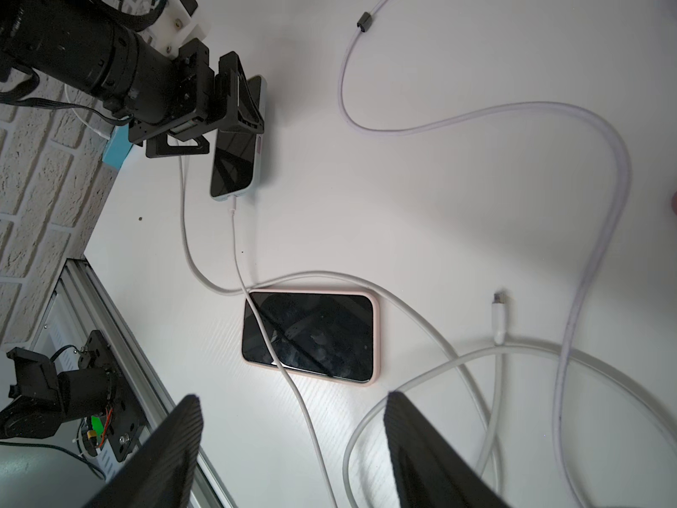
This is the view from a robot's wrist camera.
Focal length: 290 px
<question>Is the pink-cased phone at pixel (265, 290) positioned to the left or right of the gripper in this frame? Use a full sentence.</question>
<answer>Measured against the claw, the pink-cased phone at pixel (265, 290) lies left.</answer>
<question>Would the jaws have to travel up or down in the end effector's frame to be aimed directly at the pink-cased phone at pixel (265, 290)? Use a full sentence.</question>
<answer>For pointing at the pink-cased phone at pixel (265, 290), the required vertical shift in the gripper frame is down.</answer>
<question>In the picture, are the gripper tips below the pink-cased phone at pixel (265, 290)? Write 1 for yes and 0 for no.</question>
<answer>1.</answer>
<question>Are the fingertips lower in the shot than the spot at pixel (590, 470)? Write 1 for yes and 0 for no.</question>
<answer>0.</answer>
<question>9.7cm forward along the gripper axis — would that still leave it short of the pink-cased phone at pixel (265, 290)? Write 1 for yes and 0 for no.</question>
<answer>1</answer>
